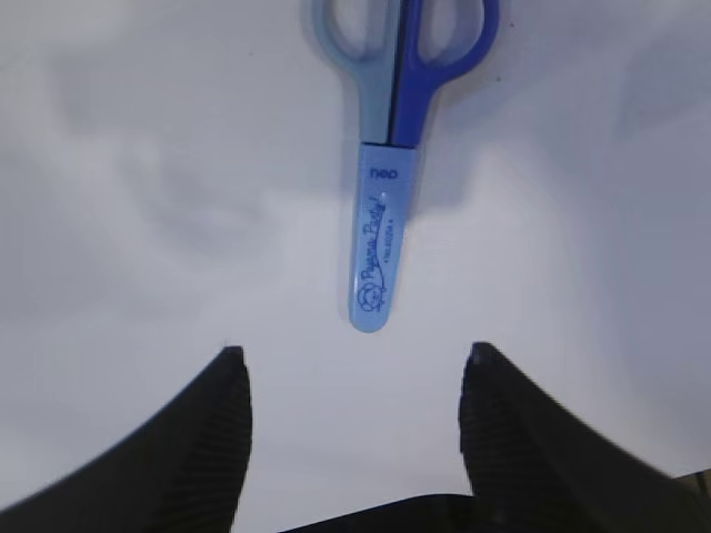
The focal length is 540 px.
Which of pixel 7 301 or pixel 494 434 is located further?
pixel 7 301

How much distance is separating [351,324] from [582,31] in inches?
4.66

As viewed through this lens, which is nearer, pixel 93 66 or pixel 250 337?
pixel 93 66

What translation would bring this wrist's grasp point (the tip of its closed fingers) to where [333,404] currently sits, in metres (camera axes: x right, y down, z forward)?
(-0.008, 0.038, 0.095)

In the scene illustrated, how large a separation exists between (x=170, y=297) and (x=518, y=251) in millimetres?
126

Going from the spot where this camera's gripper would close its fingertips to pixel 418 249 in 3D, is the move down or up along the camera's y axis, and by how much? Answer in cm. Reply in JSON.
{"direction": "up", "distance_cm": 2.4}

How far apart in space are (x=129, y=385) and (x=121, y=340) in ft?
0.069

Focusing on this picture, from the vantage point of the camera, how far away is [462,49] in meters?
0.163

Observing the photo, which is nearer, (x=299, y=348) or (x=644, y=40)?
(x=644, y=40)

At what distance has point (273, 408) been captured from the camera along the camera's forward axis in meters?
0.219

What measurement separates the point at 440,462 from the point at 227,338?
100 millimetres

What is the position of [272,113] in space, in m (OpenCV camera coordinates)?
(-0.027, -0.042, 0.175)

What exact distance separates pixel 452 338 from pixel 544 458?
0.126 meters

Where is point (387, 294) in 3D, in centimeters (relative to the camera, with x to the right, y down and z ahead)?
(1.0, 1.7, 18.8)

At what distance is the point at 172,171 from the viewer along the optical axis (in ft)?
0.605

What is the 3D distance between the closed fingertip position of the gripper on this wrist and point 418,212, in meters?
0.076

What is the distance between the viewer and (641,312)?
0.628 ft

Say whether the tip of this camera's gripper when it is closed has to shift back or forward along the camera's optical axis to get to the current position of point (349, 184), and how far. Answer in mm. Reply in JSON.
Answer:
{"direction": "forward", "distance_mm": 61}

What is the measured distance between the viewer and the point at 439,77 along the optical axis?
6.30 inches

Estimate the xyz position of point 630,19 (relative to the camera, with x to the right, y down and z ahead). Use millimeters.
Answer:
(78, -65, 157)

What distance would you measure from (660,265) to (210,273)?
15.6 cm

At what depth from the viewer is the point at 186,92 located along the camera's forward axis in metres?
0.174

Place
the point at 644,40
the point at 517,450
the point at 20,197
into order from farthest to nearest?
the point at 20,197 > the point at 644,40 > the point at 517,450

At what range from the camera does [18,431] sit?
23.2 centimetres

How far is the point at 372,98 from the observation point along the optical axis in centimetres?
16.4

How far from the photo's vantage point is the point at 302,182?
0.183 m

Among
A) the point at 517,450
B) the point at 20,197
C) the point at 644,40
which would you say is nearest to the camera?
the point at 517,450
